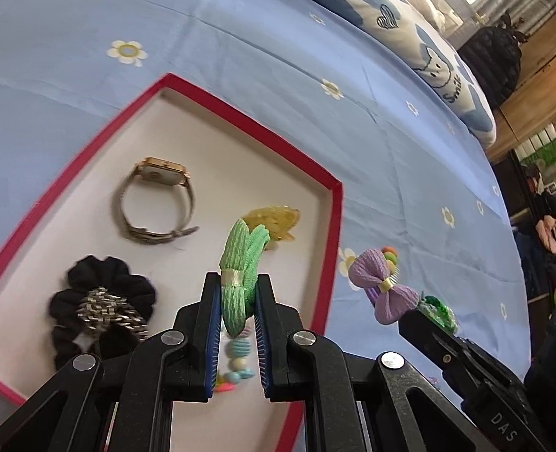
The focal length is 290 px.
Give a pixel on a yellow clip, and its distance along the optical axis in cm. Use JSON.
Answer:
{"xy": [274, 219], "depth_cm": 22.4}

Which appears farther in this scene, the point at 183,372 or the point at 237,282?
the point at 237,282

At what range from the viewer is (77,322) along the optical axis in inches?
4.98

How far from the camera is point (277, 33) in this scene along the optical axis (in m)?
0.431

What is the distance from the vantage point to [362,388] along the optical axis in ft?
0.223

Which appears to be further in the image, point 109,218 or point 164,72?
point 164,72

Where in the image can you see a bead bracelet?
(236,363)

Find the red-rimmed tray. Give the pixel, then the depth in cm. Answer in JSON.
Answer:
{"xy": [332, 229], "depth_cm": 27.5}

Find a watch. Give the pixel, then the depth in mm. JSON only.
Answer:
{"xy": [156, 205], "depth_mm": 204}

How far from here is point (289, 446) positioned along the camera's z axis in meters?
0.154

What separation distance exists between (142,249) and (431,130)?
0.752 m

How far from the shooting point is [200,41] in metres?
0.315

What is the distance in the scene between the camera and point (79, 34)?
21.6 centimetres

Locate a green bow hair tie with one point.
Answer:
(241,271)

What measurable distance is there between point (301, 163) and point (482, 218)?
2.218 ft

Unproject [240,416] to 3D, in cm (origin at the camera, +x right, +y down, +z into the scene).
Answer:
(-2.1, 13.4, 17.2)

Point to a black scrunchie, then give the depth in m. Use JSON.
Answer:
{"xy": [104, 313], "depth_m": 0.136}

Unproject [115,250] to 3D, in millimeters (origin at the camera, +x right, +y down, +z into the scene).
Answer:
(-108, 18, 173)

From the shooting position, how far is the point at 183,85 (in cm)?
24.6

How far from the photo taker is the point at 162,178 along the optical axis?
0.208 meters

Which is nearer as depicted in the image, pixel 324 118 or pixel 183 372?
pixel 183 372

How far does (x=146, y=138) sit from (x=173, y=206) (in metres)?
0.069

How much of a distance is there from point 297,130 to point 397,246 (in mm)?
197
